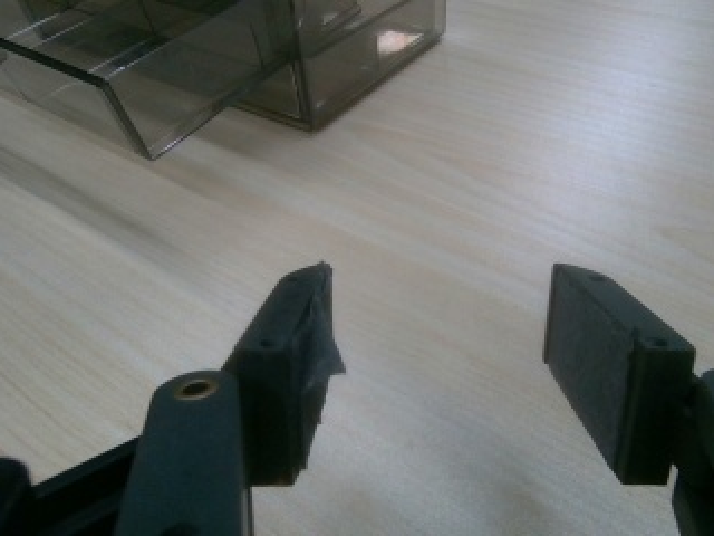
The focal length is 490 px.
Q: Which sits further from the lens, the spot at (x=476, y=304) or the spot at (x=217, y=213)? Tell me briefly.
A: Probably the spot at (x=217, y=213).
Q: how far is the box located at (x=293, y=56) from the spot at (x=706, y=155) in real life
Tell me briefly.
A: roughly 18.4 cm
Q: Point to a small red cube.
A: I can't answer that: there isn't a small red cube in the photo.
